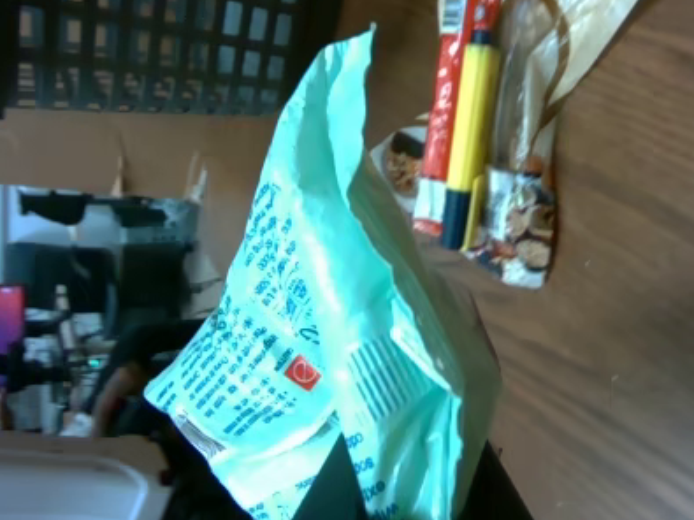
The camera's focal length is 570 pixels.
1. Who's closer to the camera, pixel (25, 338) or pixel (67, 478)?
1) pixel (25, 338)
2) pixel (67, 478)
2
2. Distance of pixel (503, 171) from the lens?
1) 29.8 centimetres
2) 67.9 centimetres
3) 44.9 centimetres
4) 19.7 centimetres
1
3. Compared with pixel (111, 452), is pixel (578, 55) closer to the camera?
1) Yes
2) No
1
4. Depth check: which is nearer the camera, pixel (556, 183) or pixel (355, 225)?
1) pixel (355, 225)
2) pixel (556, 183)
1
